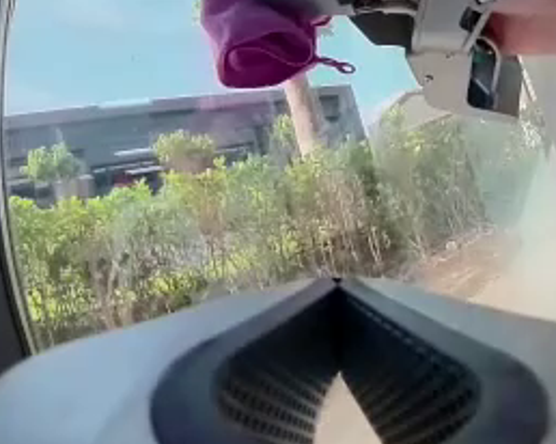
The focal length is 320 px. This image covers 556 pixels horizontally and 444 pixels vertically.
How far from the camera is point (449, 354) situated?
0.068 metres

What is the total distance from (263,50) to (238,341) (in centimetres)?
14.9

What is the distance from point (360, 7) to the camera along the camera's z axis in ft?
0.453

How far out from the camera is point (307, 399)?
108 millimetres

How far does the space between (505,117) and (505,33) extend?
0.176ft

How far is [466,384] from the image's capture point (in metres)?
0.064

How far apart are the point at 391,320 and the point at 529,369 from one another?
0.120 ft

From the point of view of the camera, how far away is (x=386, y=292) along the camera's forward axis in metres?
0.104

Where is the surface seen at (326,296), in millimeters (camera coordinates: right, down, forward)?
(15, 24, 108)

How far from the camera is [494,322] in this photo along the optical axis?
7.6cm

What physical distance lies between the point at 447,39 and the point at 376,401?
0.146 meters

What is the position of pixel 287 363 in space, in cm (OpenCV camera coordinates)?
(0.2, 4.1, 9.6)

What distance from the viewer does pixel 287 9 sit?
0.165m

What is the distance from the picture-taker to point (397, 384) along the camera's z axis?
89mm

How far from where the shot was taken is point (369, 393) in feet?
0.346

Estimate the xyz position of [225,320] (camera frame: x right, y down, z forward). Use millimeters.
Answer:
(-15, 27, 94)
